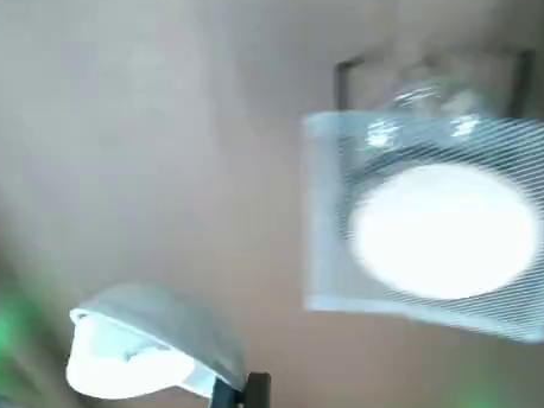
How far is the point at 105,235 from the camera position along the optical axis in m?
0.48

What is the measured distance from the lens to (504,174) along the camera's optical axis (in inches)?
7.54

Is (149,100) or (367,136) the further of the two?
(149,100)

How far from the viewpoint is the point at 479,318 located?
0.791 feet

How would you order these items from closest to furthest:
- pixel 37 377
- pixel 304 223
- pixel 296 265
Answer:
pixel 304 223 < pixel 296 265 < pixel 37 377

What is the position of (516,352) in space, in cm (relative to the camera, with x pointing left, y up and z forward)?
(-23.6, -14.4, 43.4)

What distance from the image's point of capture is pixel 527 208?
19.4 cm

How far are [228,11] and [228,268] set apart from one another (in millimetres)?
246

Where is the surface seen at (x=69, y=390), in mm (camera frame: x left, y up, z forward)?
(341, -316, 752)

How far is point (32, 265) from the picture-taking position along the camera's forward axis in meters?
0.55

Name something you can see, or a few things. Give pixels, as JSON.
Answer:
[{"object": "small white round ceramic crucible", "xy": [158, 343]}]

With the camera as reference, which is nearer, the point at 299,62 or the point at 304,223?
the point at 299,62

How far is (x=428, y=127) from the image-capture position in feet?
0.62

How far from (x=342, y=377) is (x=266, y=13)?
409 millimetres

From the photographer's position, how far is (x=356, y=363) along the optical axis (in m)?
0.51

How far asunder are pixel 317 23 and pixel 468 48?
93 mm

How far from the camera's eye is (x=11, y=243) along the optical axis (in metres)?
0.53

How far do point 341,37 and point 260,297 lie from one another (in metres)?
0.28
